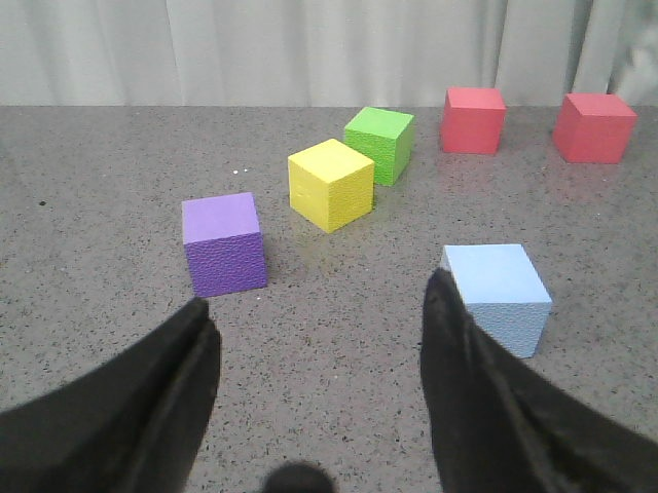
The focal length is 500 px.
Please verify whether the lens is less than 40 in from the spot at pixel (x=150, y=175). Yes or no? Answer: Yes.
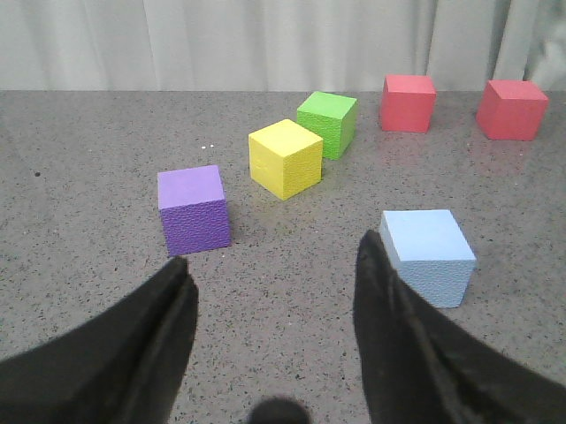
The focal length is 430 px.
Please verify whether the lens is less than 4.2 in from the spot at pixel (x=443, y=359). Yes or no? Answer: Yes.
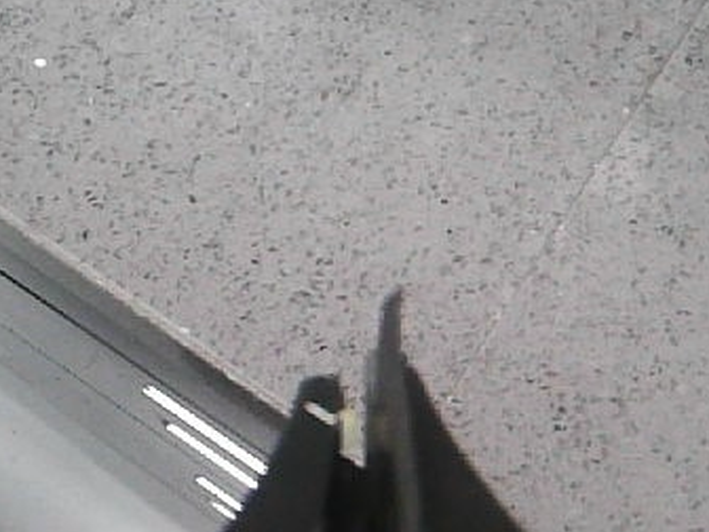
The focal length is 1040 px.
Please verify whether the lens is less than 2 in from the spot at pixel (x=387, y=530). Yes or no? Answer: No.
